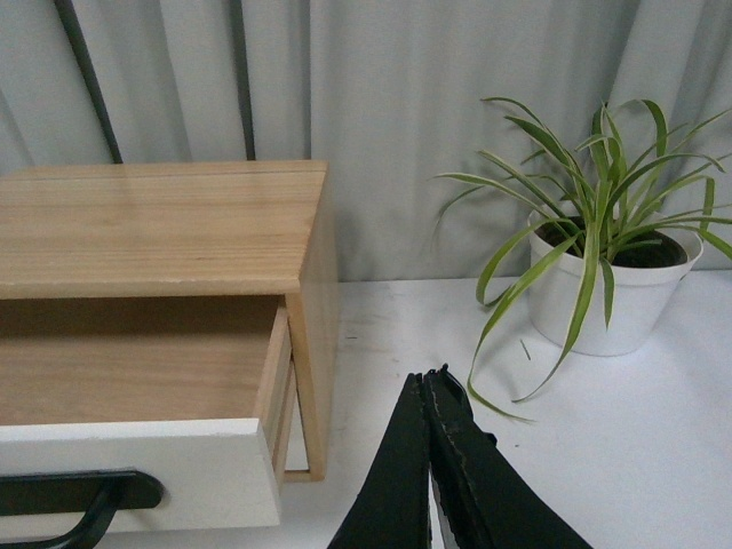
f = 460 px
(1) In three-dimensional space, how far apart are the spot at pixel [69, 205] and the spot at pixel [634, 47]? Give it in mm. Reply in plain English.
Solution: distance from the spot at pixel [69, 205] to the spot at pixel [634, 47] is roughly 599 mm
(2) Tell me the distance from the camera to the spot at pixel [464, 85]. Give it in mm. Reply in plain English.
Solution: The spot at pixel [464, 85] appears at a camera distance of 526 mm.
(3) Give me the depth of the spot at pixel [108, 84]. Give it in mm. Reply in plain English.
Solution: Relative to the camera, the spot at pixel [108, 84] sits at a depth of 493 mm.
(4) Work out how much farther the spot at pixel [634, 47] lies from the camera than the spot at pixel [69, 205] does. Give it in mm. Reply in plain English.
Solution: The depth gap between the spot at pixel [69, 205] and the farther spot at pixel [634, 47] is 73 mm.
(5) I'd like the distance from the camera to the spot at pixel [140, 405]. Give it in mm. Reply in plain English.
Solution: Measured from the camera, the spot at pixel [140, 405] is 311 mm away.
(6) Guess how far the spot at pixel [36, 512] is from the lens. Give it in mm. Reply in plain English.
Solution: The image puts the spot at pixel [36, 512] at a depth of 225 mm.
